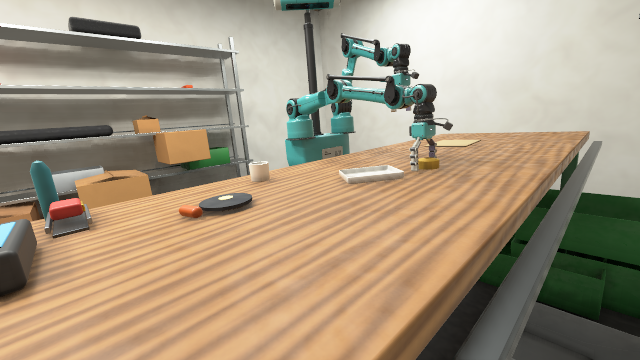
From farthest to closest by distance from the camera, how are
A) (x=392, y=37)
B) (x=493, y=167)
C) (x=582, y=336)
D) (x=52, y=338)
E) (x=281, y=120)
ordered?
(x=281, y=120) → (x=392, y=37) → (x=582, y=336) → (x=493, y=167) → (x=52, y=338)

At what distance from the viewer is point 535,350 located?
120.1 centimetres

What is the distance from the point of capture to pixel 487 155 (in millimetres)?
1127

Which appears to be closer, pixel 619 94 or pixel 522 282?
pixel 522 282

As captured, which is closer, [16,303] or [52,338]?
[52,338]

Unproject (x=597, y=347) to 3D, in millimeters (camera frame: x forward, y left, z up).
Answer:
(1120, -1139, -688)

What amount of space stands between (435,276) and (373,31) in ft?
16.175

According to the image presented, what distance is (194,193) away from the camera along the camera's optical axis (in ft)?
2.860

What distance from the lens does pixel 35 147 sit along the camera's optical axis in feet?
9.441

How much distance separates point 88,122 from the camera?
10.316 ft

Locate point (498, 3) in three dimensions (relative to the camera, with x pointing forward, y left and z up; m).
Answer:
(3.226, -2.110, 2.087)

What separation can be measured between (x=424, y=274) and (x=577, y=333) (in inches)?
54.06

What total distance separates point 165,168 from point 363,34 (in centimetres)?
378.1

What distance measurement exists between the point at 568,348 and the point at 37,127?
4.580 meters

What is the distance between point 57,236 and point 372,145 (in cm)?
470.1

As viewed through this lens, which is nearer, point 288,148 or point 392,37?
point 288,148

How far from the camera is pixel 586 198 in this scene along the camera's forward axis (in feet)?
5.777

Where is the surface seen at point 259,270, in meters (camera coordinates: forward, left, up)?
(0.380, 0.084, -0.126)

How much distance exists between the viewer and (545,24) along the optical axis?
9.737 ft

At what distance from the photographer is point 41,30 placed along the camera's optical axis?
2.467m

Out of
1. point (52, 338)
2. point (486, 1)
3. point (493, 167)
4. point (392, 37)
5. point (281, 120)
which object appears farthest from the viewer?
point (281, 120)

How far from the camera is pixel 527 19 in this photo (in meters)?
3.067

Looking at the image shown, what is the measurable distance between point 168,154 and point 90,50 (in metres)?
1.532
